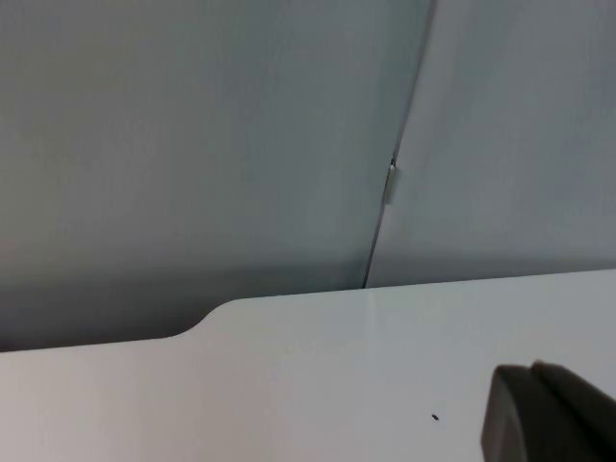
[INFO] measured distance point column 248, row 227 to point column 421, row 65 (metres): 0.19
[INFO] distance camera to point column 248, row 227 (metres): 0.49
[INFO] distance camera to point column 421, row 65 (metres): 0.37
[INFO] distance between point column 440, row 24 and point column 47, row 410 (metres): 0.40
[INFO] point column 241, row 365 distance from point column 130, row 269 (metres): 0.13
[INFO] point column 440, row 24 observed depth (metres): 0.34
[INFO] camera-to-point column 47, row 410 distance (metres): 0.47
